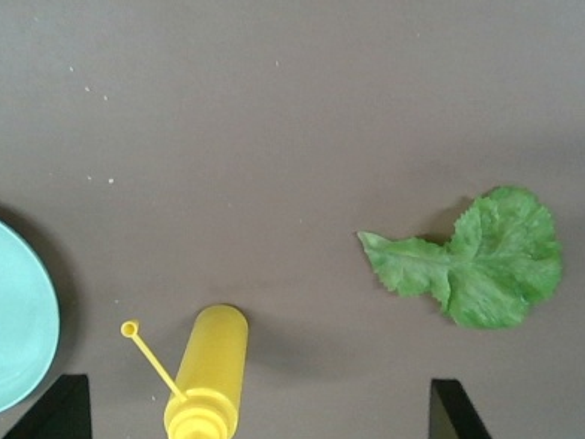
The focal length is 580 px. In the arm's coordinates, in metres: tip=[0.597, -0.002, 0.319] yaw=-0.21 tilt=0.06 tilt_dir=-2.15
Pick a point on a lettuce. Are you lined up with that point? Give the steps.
Lettuce: pixel (479, 259)
Going straight down, the gripper lands at: (294, 188)
Offset right in the image ≈ 0.154 m
Offset up in the image ≈ -0.059 m
Image right, in the arm's axes = (cos(yaw), sin(yaw)) = (cos(-0.21), sin(-0.21)) = (0.978, -0.208)
Image up, in the arm's axes = (-sin(yaw), cos(yaw)) = (0.208, 0.978)
Move = offset right × image right + offset up × image up = 0.154 × (0.978, -0.208) + (-0.059) × (0.208, 0.978) = (0.138, -0.090) m
New position = tip + move = (0.597, -0.002) + (0.138, -0.090) = (0.735, -0.092) m
Length of the move = √(0.138² + (-0.090)²) = 0.165 m
Lined up (within 0.02 m)? 0.165 ≥ 0.02, so no
